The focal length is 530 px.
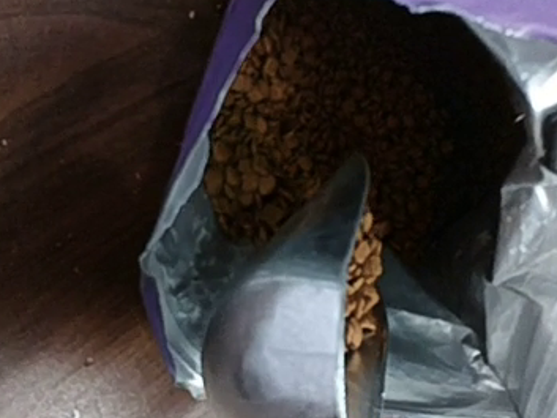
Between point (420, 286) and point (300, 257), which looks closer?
point (300, 257)

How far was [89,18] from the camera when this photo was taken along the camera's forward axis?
0.196 meters

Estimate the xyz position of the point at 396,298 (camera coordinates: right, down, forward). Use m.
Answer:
(0.049, 0.038, 0.217)

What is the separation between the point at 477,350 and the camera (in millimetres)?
196

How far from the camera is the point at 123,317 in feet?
0.615

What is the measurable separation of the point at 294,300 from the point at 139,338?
0.110 m

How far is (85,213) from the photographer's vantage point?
0.601ft

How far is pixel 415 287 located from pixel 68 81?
0.167 metres

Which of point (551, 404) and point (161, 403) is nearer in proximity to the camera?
point (551, 404)

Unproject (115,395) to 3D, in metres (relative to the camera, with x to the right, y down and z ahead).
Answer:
(-0.059, 0.066, 0.177)

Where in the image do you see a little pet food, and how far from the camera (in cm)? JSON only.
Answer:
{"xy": [346, 111], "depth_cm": 27.2}

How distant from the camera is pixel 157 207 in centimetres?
20.9

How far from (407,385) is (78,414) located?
4.54 inches

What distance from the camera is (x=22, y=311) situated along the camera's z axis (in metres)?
0.157

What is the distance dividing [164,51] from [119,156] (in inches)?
2.24

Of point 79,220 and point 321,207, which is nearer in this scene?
point 321,207

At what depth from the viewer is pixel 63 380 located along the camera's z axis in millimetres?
163

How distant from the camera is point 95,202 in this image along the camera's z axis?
0.613 ft
